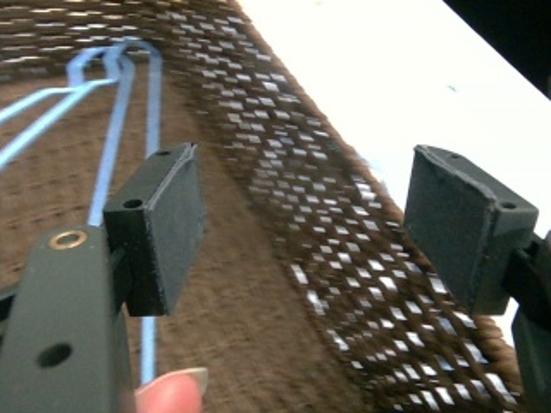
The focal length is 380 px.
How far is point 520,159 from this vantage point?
1.471 ft

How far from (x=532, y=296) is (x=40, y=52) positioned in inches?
13.73

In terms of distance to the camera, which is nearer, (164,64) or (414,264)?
(414,264)

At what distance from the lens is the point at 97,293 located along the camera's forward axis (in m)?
0.062

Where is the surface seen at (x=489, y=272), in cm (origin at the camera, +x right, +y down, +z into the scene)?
(4.8, 1.5, 8.2)

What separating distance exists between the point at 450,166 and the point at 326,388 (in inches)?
7.26

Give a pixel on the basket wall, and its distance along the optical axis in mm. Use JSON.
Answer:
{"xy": [290, 136], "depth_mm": 217}

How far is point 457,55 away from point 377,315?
492 millimetres

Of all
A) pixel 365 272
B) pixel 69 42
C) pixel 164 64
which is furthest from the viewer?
pixel 164 64

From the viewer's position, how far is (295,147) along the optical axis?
0.216 m

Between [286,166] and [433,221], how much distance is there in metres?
0.136

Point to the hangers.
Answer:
(121, 95)

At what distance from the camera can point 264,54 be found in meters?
0.212

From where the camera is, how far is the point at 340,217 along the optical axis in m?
0.203

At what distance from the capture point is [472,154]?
42.3 cm

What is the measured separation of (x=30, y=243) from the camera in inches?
8.96

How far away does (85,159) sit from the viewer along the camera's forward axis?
26.7cm

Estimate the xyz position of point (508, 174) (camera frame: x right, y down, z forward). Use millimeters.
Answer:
(270, -37, 423)

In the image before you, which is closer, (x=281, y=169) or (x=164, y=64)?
(x=281, y=169)
